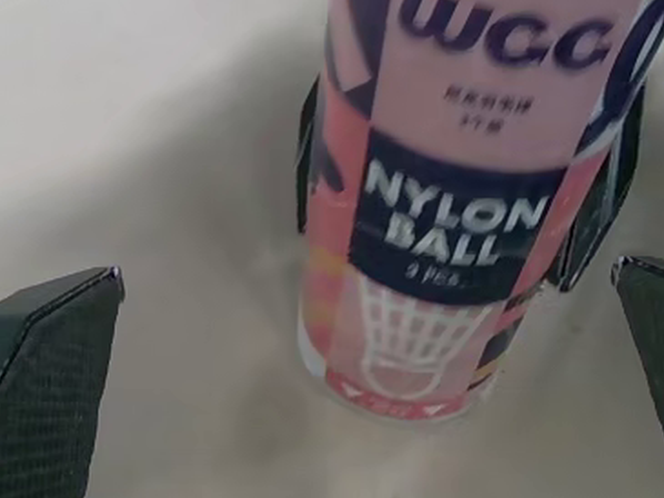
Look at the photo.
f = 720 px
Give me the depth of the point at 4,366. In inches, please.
Somewhere near 2.7 in.
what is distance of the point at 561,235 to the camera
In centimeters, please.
It's 14.2 cm away.
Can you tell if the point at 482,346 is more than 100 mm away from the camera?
yes
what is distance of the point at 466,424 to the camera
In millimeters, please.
181 mm from the camera.
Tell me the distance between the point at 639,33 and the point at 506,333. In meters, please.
I'd say 0.079 m.
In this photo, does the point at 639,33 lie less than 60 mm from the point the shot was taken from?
no
